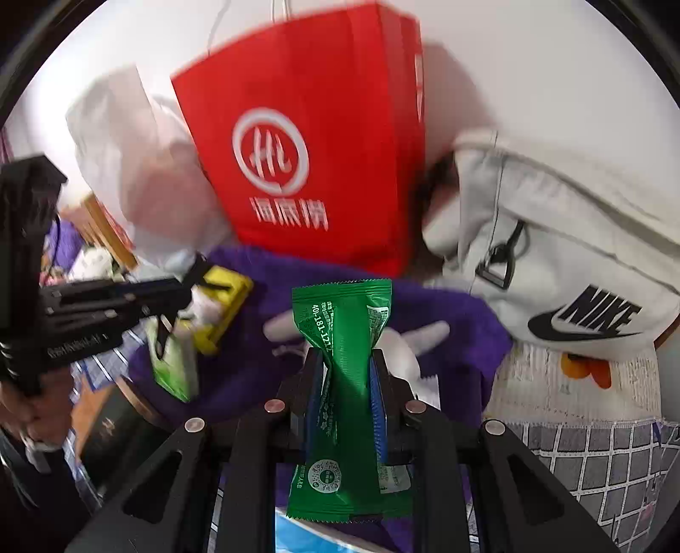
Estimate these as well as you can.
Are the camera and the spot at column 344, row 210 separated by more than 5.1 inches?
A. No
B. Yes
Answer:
B
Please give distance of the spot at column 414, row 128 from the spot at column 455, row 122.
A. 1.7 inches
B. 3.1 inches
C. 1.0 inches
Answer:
B
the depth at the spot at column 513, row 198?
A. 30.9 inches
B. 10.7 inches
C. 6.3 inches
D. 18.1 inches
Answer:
C
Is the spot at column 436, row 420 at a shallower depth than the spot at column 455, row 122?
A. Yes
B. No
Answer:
A
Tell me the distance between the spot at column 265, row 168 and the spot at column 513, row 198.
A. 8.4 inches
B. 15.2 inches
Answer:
A
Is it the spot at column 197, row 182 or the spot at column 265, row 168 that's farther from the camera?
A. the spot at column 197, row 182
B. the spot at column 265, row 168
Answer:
A
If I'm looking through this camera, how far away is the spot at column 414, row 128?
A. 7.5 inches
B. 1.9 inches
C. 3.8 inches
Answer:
A
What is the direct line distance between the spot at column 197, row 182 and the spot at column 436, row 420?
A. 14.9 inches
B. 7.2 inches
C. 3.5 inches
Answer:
A
